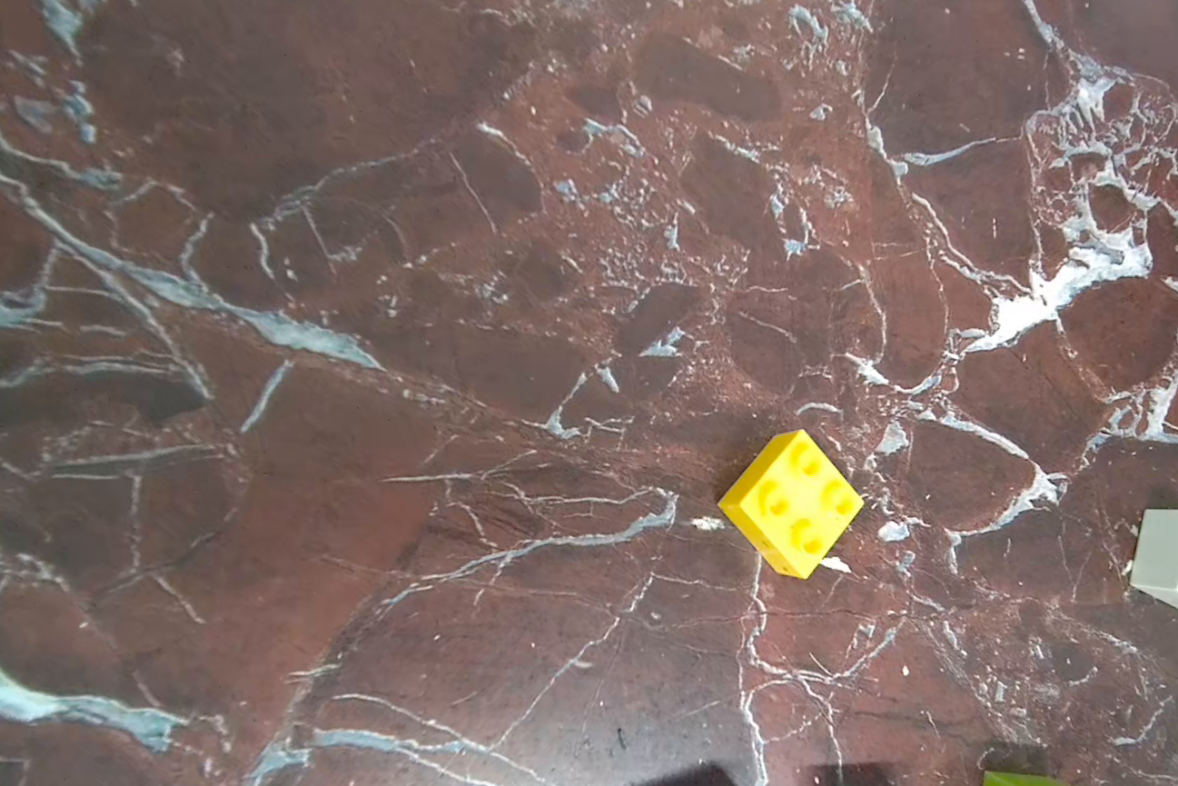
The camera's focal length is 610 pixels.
If the yellow brick at pixel column 794, row 504 were knocked straight sideways toward the closer of the photo's left and right edges, which edge would it head for, right or left? -> Right.
Relative to the yellow brick at pixel column 794, row 504, is the camera's pointing error a leftward one? -> Yes.
